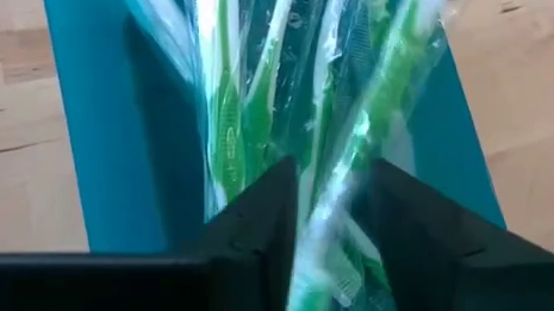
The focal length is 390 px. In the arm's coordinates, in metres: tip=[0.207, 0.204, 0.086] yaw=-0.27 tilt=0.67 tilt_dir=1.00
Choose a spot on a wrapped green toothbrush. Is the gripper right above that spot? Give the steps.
Wrapped green toothbrush: pixel (348, 192)
Spot straight below the gripper: (332, 179)
Offset right in the image ≈ 0.004 m
Offset up in the image ≈ -0.004 m
Image right, in the arm's axes = (cos(yaw), sin(yaw)) = (cos(-0.27), sin(-0.27)) = (0.964, -0.267)
Image up, in the arm's axes = (-sin(yaw), cos(yaw)) = (0.267, 0.964)
Move = offset right × image right + offset up × image up = 0.004 × (0.964, -0.267) + (-0.004) × (0.267, 0.964) = (0.003, -0.005) m
New position = tip + move = (0.207, 0.204) + (0.003, -0.005) = (0.210, 0.199) m
Length of the move = √(0.003² + (-0.005)²) = 0.006 m
Lined up (within 0.02 m)? 0.006 < 0.02, so yes
